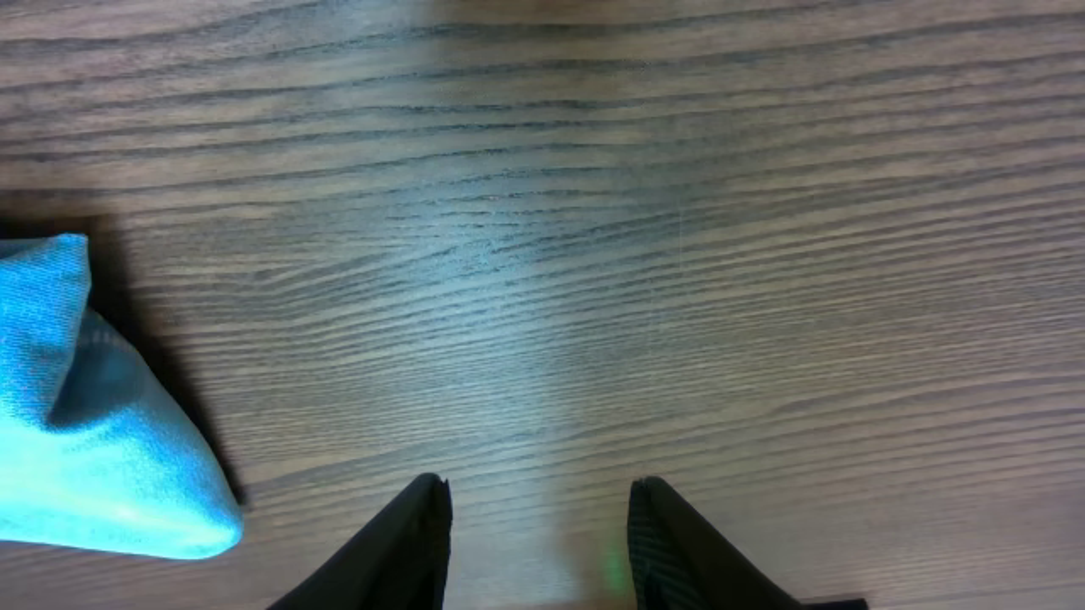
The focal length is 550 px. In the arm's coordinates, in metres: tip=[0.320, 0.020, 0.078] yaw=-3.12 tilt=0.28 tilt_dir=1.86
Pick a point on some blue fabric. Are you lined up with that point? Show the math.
Blue fabric: at (111, 473)
Going straight down, the gripper lands at: (516, 236)
Offset right in the image ≈ -0.136 m
Offset up in the image ≈ -0.070 m
Image right, in the arm's axes = (cos(yaw), sin(yaw)) = (cos(-3.12), sin(-3.12)) = (-1.000, -0.022)
Image up, in the arm's axes = (-sin(yaw), cos(yaw)) = (0.022, -1.000)
Move = offset right × image right + offset up × image up = -0.136 × (-1.000, -0.022) + (-0.070) × (0.022, -1.000) = (0.134, 0.073) m
Target = tip + move = (0.320, 0.020) + (0.134, 0.073) = (0.454, 0.093) m
Distance to move = √(0.134² + 0.073²) = 0.153 m
Lined up (within 0.02 m)? 0.153 ≥ 0.02, so no
